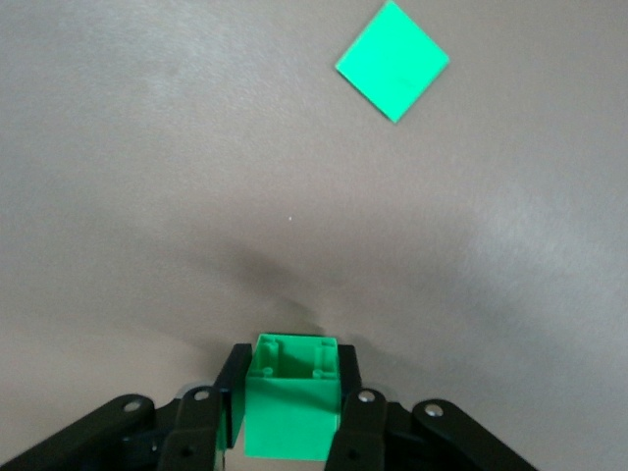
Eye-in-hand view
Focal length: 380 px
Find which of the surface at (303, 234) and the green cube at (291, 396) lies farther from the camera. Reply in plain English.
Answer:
Of the surface at (303, 234) and the green cube at (291, 396), the one sitting further away is the surface at (303, 234).
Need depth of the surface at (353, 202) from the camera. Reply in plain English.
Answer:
The estimated depth of the surface at (353, 202) from the camera is 15.6 cm.
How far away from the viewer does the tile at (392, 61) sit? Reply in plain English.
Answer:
The camera sees the tile at (392, 61) at a depth of 14.5 cm.
